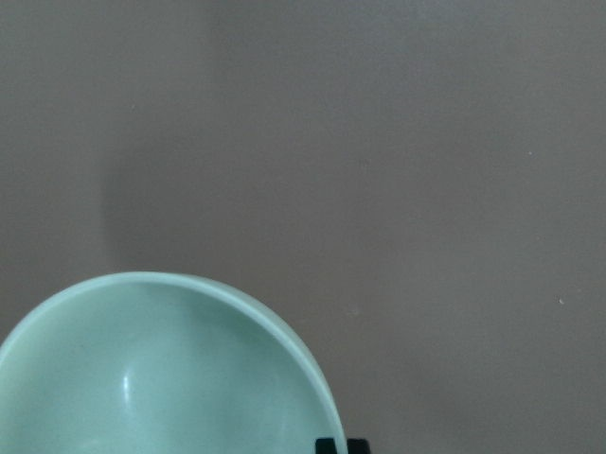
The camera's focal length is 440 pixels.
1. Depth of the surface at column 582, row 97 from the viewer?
Approximately 253mm.
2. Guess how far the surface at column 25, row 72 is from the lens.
Its depth is about 304mm.
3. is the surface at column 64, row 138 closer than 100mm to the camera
No.
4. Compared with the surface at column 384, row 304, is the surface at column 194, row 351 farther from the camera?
No.
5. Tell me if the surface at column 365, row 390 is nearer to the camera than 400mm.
Yes.
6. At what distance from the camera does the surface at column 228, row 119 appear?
Approximately 285mm.
